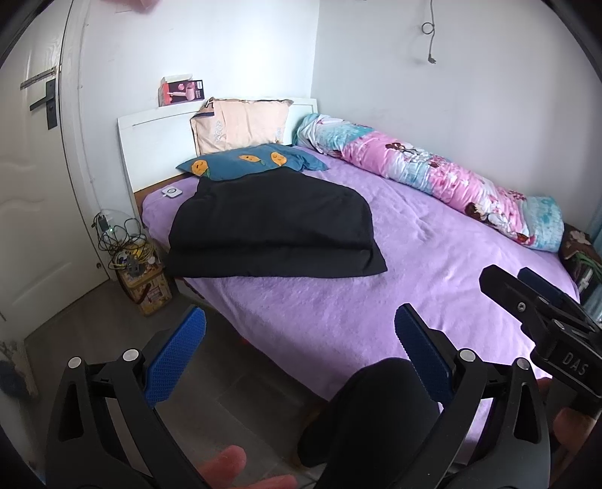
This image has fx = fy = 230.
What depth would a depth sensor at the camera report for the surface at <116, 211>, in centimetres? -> 87.3
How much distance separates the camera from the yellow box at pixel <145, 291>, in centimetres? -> 82.5
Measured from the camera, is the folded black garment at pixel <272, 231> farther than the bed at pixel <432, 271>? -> No.
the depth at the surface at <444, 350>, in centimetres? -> 7.0
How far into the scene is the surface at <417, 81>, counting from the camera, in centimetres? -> 113.5
